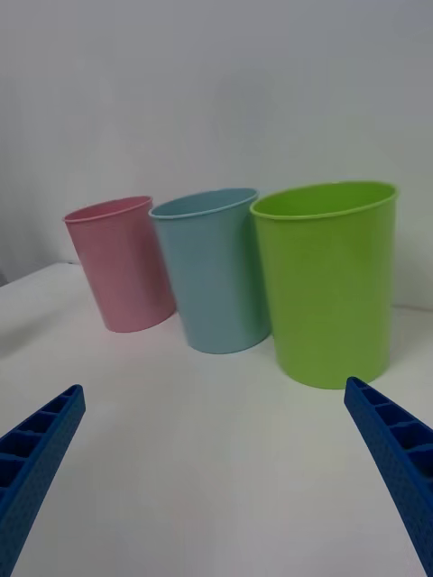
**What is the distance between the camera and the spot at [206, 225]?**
Its depth is about 17.3 in.

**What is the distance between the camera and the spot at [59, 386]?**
Its depth is about 21.7 in.

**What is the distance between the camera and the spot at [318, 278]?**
Its depth is about 14.3 in.

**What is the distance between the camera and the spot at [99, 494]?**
Its depth is about 14.6 in.

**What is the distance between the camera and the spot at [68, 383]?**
Its depth is about 21.6 in.

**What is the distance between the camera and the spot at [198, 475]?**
Its depth is about 14.4 in.

